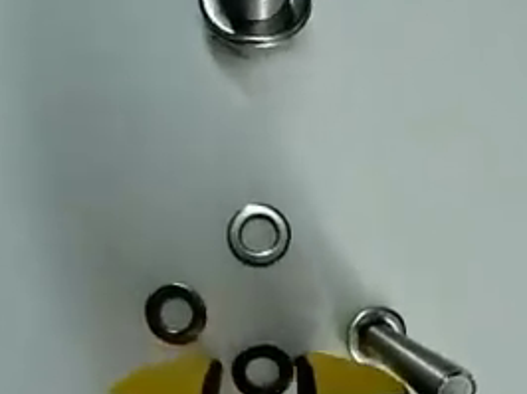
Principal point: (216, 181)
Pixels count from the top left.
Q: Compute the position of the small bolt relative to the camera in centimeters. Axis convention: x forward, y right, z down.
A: (8.4, 3.9, 4.3)
